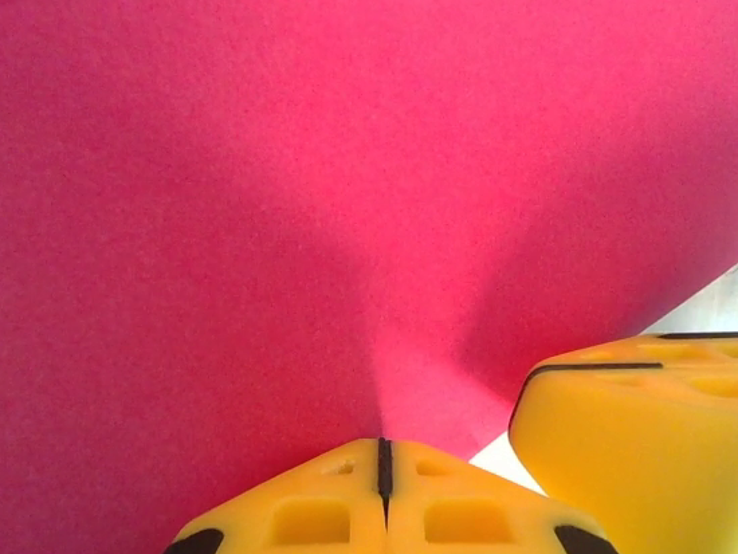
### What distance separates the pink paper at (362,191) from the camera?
7.7 centimetres

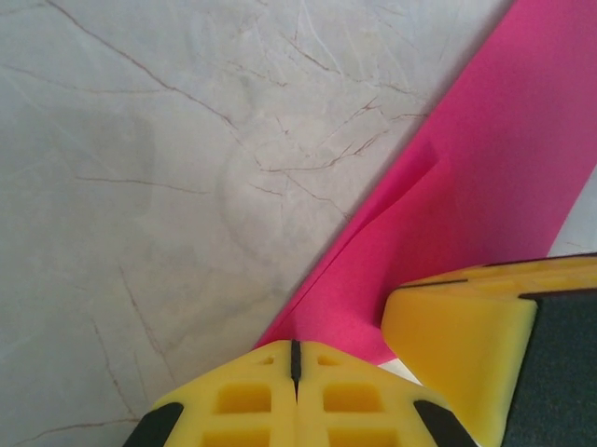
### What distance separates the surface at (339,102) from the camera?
9.2 centimetres

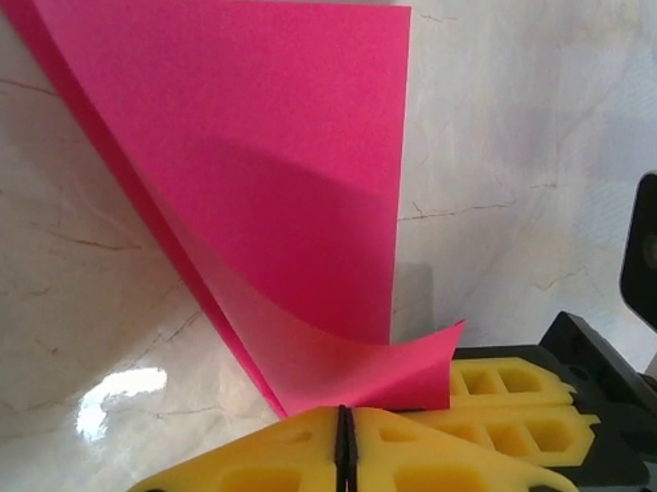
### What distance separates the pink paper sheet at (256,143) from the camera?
10.0 centimetres

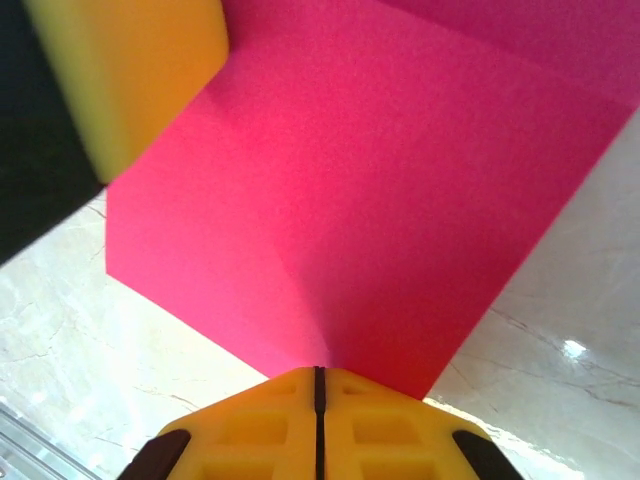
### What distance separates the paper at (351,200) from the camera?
7.7 centimetres

